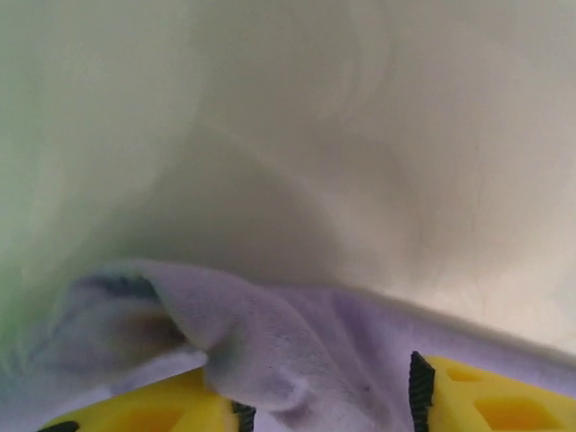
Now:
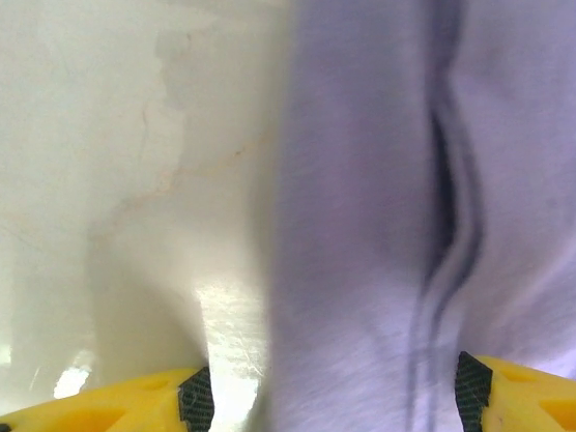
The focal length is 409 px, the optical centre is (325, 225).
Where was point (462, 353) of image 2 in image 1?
on the gripper
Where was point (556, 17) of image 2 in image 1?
out of view
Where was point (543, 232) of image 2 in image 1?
out of view
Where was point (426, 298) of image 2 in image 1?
out of view
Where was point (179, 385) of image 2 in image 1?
on the gripper
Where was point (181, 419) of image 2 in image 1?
on the gripper
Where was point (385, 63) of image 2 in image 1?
out of view
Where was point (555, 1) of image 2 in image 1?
out of view
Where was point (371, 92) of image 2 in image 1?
out of view
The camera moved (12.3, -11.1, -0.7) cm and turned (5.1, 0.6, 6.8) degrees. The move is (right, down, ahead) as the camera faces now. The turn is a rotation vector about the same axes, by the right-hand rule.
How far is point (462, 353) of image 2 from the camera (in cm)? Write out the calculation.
Same point in image 1: it moves with the camera, so can't triangulate
Depth ≈ 9.1 cm
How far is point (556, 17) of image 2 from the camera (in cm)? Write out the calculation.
Same point in image 1: out of view, so can't triangulate
Depth ≈ 7.5 cm
